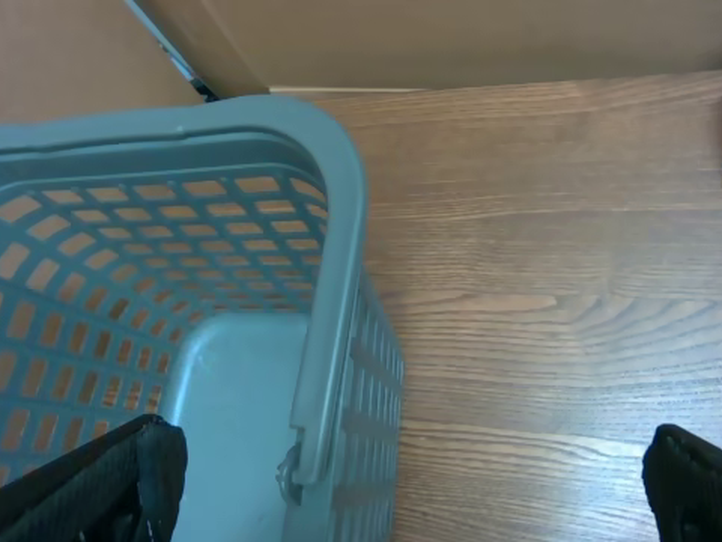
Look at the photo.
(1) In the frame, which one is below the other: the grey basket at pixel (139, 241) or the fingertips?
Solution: the fingertips
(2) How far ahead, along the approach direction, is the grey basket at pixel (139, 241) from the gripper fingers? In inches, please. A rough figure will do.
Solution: 10
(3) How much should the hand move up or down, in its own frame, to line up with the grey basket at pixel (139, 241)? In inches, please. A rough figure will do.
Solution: 3 down
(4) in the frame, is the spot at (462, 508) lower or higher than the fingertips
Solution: lower
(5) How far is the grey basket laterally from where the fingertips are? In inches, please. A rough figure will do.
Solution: 8 left
